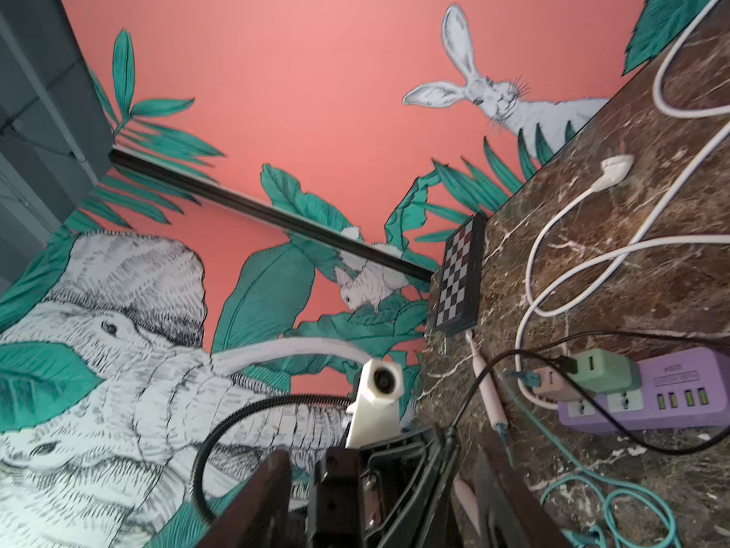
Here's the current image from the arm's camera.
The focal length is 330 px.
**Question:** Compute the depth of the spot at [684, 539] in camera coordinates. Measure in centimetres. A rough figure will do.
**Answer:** 25 centimetres

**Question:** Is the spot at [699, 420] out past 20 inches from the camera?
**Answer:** no

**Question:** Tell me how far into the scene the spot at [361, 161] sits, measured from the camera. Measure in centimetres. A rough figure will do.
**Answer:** 75 centimetres

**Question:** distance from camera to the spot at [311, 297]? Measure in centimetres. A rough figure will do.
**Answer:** 90 centimetres

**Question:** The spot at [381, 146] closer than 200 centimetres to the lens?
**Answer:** yes

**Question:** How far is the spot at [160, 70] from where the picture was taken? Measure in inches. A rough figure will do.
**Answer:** 27 inches

